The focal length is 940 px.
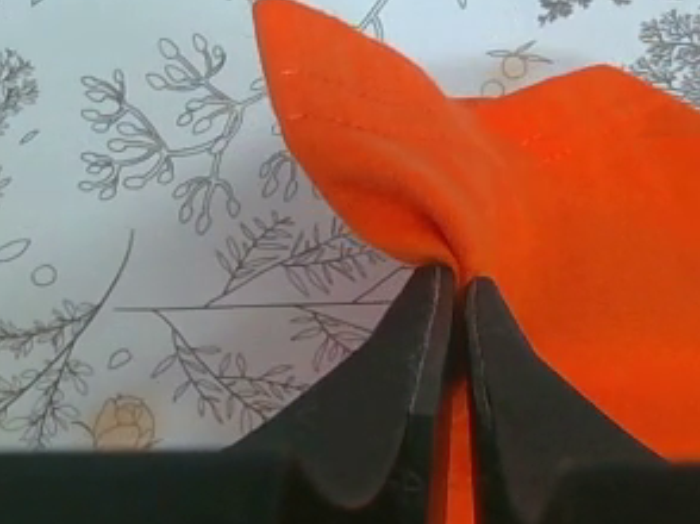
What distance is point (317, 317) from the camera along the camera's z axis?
10.29 inches

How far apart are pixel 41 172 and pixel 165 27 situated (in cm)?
5.2

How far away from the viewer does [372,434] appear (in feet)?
0.277

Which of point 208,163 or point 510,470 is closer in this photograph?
point 510,470

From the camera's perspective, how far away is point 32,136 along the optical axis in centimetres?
26.3

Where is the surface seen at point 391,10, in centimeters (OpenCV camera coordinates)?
(1.2, -7.0, 25.5)

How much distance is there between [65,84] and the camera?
0.858 ft

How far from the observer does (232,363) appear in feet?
0.864

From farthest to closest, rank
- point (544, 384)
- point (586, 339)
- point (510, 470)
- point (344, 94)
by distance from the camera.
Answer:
point (586, 339), point (344, 94), point (544, 384), point (510, 470)

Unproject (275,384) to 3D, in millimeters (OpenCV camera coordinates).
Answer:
(-20, 33, 263)

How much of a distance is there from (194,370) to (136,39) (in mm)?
92

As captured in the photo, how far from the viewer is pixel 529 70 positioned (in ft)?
0.833

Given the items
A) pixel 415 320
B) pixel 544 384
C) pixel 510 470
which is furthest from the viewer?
pixel 415 320

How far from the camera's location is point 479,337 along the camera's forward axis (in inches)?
4.41

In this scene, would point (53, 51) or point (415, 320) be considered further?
point (53, 51)

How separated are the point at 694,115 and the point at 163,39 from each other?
0.474 ft

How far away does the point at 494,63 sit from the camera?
0.254m

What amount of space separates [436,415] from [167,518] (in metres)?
0.061

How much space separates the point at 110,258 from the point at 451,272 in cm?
14.4

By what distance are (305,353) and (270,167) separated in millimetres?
52

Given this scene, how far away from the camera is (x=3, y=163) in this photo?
0.866 ft

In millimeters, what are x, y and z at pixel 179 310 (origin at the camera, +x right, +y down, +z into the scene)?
(-46, 13, 263)
